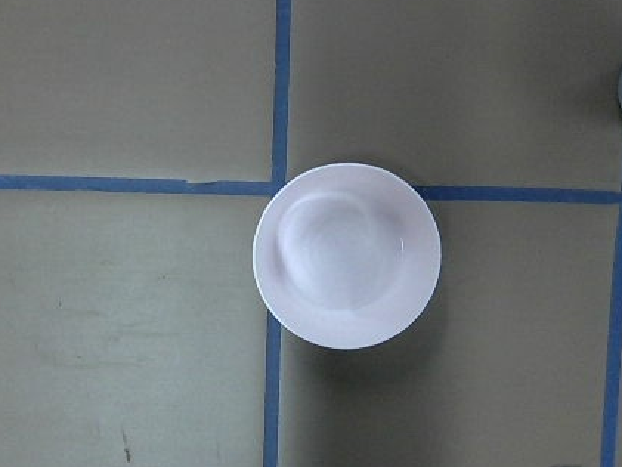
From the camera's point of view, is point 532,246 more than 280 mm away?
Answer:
Yep
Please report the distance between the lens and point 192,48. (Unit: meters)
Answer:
0.46 m
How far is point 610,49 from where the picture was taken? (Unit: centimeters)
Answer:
47 cm
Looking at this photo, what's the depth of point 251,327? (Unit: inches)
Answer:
19 in
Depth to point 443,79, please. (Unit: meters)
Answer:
0.47 m
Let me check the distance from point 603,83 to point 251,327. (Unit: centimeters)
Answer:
29 cm
